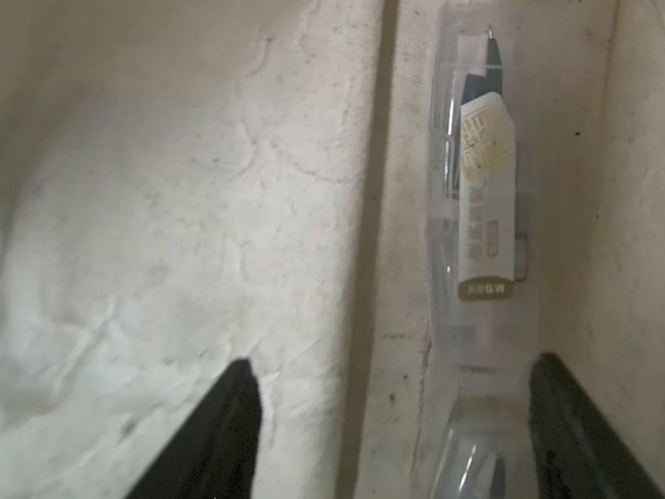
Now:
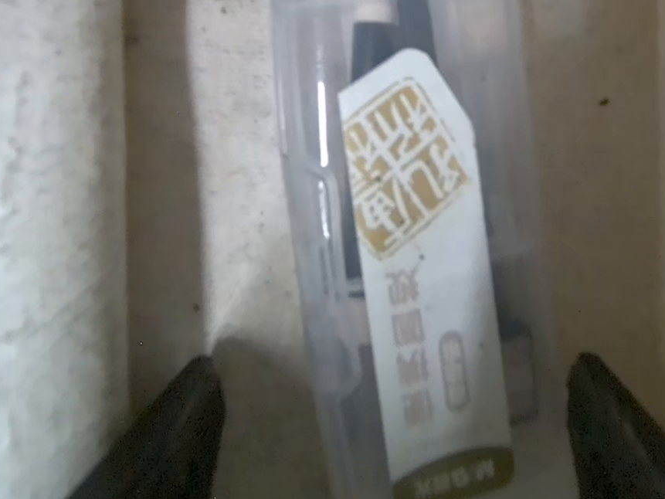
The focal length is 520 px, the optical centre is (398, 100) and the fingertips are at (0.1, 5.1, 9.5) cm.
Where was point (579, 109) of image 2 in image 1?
[564, 135]
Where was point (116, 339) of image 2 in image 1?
[366, 195]
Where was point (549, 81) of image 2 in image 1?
[552, 120]
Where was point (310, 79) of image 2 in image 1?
[446, 97]
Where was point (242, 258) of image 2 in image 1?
[396, 178]
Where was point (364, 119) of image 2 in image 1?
[470, 118]
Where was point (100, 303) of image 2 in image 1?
[366, 177]
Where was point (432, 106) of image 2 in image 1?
[499, 118]
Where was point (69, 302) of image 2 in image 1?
[358, 172]
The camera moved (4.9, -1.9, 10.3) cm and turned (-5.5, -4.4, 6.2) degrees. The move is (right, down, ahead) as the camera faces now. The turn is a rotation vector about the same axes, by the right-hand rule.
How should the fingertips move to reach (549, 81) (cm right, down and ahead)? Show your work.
In image 1: (552, 120)
Lens distortion: small
Without the rotation = (552, 120) rotated by (5.5, 4.4, -6.2) degrees = (596, 51)
Disparity in x = 596 − 549 = 47 px
Pixels from centre = 596 − 398 = 198 px
Depth = (focal length × move right − pixels from centre × move ahead) ÷ disparity = (520 × 4.9 − 198 × 10.3) ÷ 47 = (2548 − 2039.4) ÷ 47 = 508.6 ÷ 47 = 10.8 cm
Right of the camera = (x − centre x) × depth ÷ focal length = (549 − 398) × 10.8 ÷ 520 = 3.1 cm
Down from the camera = (y − centre y) × depth ÷ focal length = (81 − 100) × 10.8 ÷ 520 = -0.4 cm
From the fingertips = (right, down, depth) − fingertips = (3.1, -0.4, 10.8) − (0.1, 5.1, 9.5) = (3.0, -5.5, 1.3) cm
Is that point where the fingertips would close? no
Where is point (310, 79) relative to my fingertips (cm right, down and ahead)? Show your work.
In image 1: (446, 97)
Lens distortion: small
Without the rotation = (446, 97) rotated by (5.5, 4.4, -6.2) degrees = (484, 39)
Disparity in x = 484 − 310 = 174 px
Pixels from centre = 484 − 398 = 86 px
Depth = (focal length × move right − pixels from centre × move ahead) ÷ disparity = (520 × 4.9 − 86 × 10.3) ÷ 174 = (2548 − 885.8) ÷ 174 = 1662.2 ÷ 174 = 9.6 cm
Right of the camera = (x − centre x) × depth ÷ focal length = (310 − 398) × 9.6 ÷ 520 = -1.6 cm
Down from the camera = (y − centre y) × depth ÷ focal length = (79 − 100) × 9.6 ÷ 520 = -0.4 cm
From the fingertips = (right, down, depth) − fingertips = (-1.6, -0.4, 9.6) − (0.1, 5.1, 9.5) = (-1.7, -5.5, 0.1) cm
Is that point where the fingertips would close? no
